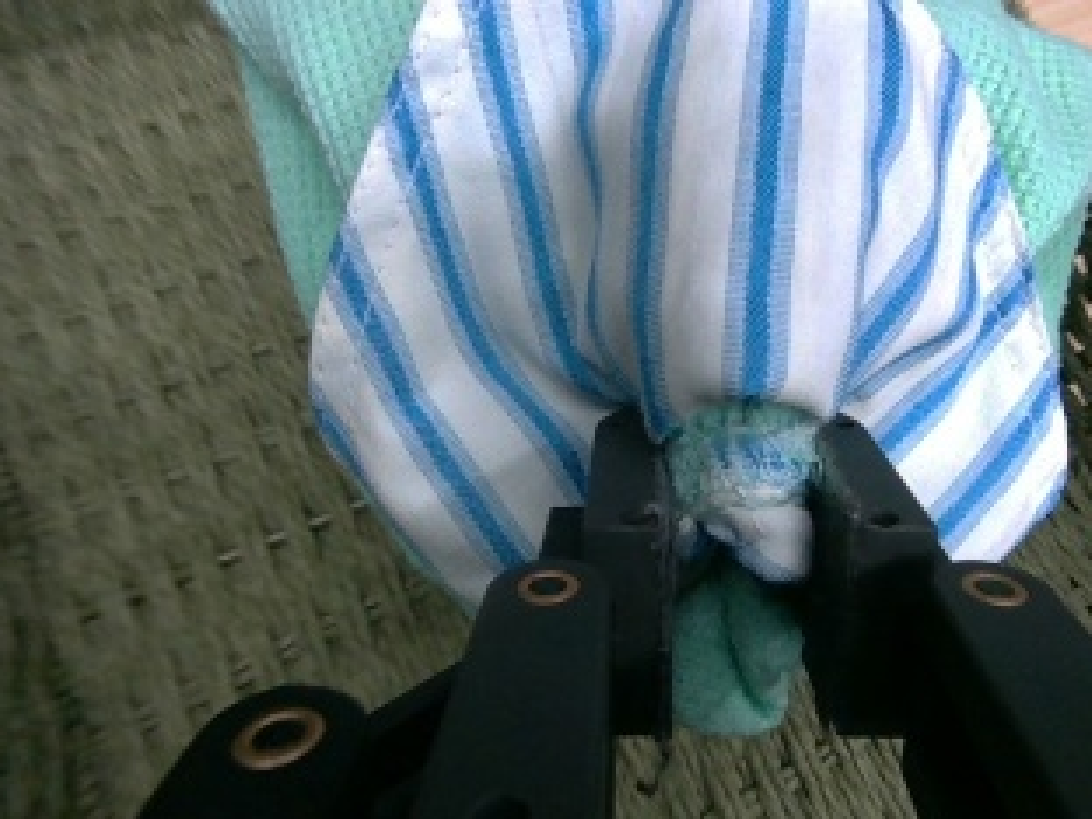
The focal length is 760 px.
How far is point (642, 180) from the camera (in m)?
0.084
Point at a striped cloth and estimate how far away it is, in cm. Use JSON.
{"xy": [687, 225], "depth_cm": 8.2}
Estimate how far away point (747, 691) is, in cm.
9.7
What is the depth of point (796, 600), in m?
0.092
